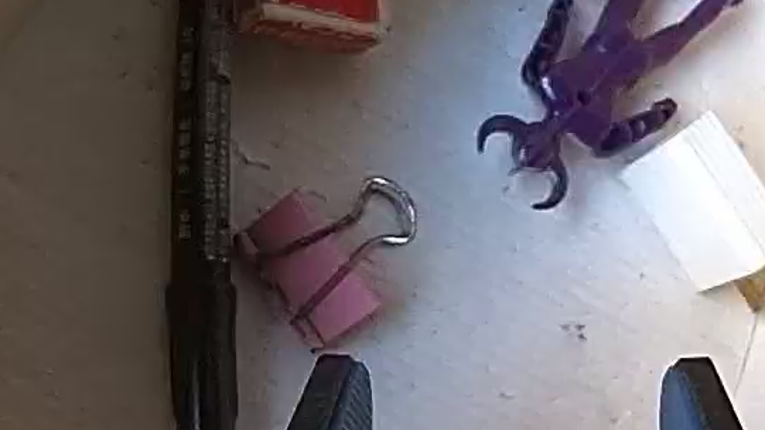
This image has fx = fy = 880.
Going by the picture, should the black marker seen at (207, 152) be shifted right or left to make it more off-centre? left
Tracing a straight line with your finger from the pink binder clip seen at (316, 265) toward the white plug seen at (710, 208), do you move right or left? right
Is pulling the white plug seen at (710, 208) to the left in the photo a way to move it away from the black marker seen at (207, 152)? no
